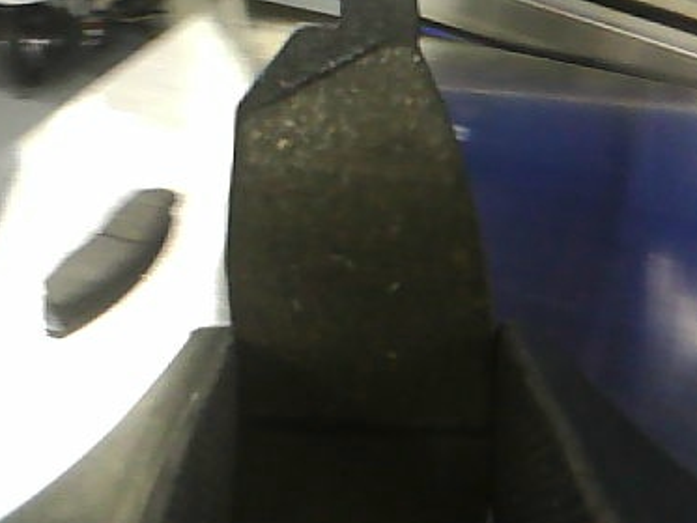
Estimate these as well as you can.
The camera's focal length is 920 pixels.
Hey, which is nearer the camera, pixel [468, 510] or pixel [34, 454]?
pixel [468, 510]
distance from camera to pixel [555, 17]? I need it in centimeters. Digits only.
62.4
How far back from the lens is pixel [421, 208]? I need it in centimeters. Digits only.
11.2
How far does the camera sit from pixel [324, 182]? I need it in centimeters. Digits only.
11.4
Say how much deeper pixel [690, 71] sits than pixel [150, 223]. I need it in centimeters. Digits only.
10.0
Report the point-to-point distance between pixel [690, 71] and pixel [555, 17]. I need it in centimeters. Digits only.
9.7
